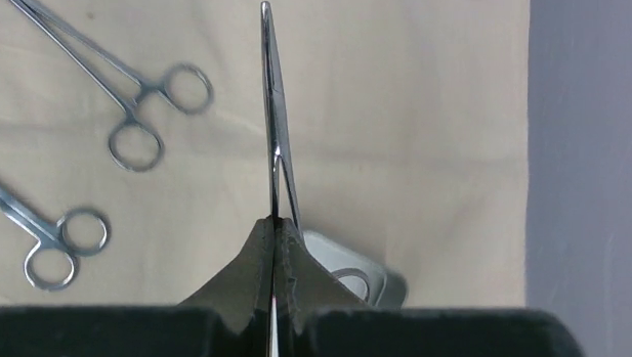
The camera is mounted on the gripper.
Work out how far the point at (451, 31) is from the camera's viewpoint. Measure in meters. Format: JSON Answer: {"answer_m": 0.32}
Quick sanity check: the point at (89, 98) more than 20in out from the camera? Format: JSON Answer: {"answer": false}
